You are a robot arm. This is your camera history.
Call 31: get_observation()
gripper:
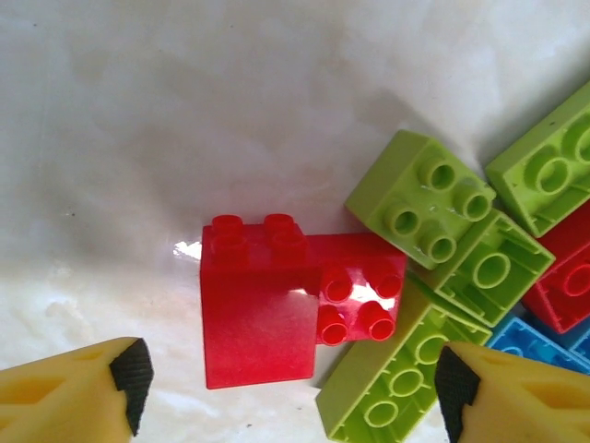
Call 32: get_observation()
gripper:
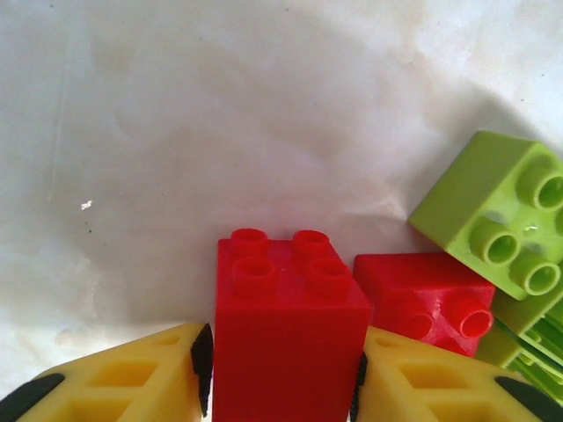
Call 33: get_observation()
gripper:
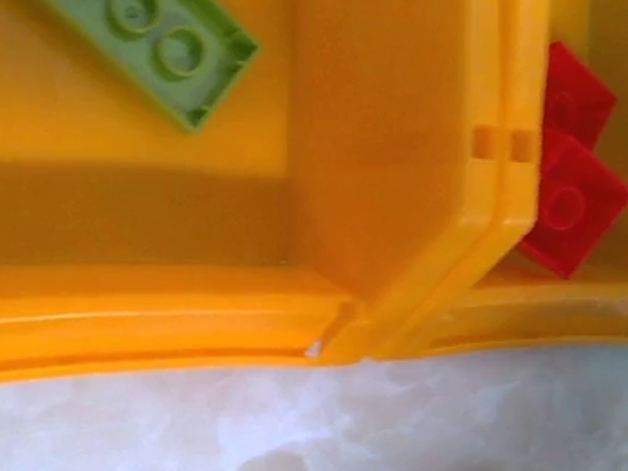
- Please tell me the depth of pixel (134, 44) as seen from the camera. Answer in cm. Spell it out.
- nineteen centimetres
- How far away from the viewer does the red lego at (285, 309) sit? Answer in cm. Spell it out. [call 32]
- seven centimetres
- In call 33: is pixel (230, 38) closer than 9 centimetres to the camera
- no
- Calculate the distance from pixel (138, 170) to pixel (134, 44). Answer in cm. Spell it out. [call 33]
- three centimetres
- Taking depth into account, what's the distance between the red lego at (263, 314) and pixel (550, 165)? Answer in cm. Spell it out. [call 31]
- eleven centimetres
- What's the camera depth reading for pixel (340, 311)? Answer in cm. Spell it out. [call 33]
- eighteen centimetres
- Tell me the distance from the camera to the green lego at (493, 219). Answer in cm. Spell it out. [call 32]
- eight centimetres
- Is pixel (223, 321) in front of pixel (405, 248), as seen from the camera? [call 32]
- yes
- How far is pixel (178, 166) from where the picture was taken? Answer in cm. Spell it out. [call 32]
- eight centimetres
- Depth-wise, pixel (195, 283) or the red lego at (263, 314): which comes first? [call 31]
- the red lego at (263, 314)
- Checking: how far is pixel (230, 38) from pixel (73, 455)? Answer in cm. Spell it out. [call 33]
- twelve centimetres
